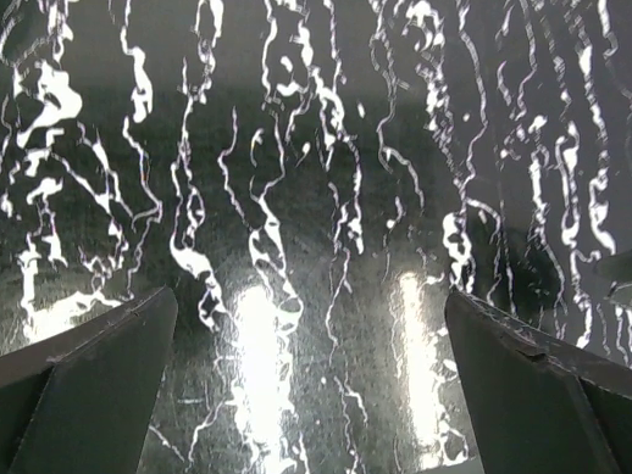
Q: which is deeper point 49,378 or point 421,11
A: point 421,11
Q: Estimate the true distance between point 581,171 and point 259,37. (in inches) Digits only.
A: 12.9
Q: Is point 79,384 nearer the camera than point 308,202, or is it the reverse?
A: point 79,384
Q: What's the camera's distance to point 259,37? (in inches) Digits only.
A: 14.4
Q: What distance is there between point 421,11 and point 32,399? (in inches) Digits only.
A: 17.1
